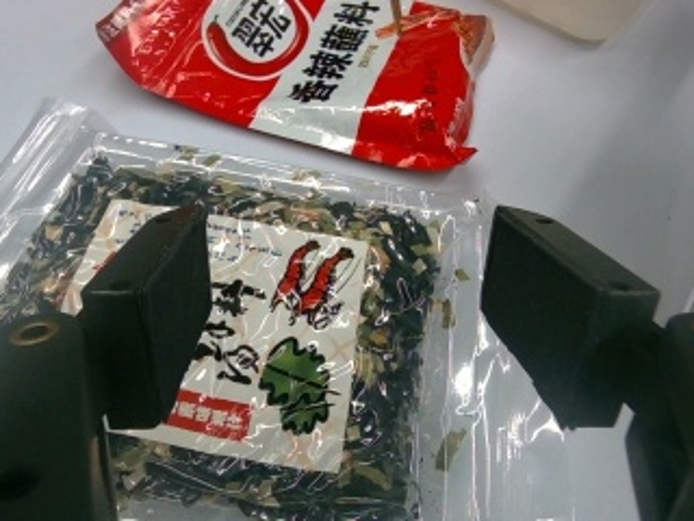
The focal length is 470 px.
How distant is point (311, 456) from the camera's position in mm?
164

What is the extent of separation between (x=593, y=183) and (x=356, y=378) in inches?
7.07

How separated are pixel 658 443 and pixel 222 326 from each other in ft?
0.485

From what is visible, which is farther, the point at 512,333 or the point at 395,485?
the point at 395,485

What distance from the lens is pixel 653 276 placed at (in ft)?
0.786

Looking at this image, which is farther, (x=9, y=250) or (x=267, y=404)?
(x=9, y=250)

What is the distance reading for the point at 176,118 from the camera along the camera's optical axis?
10.06 inches

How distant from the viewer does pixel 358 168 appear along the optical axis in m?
0.253

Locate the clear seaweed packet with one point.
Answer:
(272, 359)

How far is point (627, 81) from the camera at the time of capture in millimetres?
315

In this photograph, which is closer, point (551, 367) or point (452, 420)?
point (551, 367)

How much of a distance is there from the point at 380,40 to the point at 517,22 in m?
0.111

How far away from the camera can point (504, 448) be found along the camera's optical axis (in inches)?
7.37

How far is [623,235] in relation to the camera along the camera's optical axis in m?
0.250

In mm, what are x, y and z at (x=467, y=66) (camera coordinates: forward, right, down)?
(273, 68, -111)

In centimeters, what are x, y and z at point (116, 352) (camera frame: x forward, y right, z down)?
(7.4, -3.7, 1.5)

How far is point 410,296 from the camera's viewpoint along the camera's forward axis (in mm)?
205

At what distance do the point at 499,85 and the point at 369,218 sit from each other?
0.144 meters
